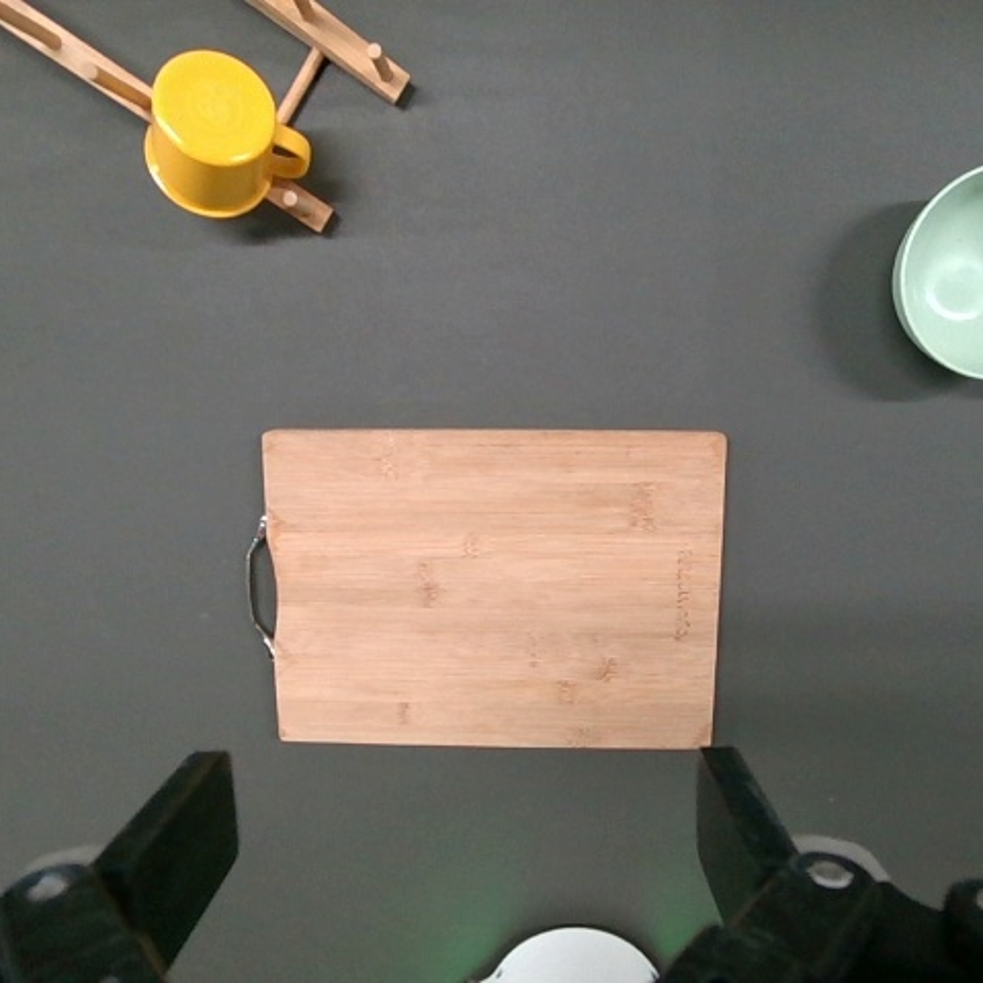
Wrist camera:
(1) In a straight line, how far is the wooden cutting board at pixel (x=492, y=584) from the fingertips? Give it in centimetres. Roughly is fine. Leave out the unit.
Solution: 42
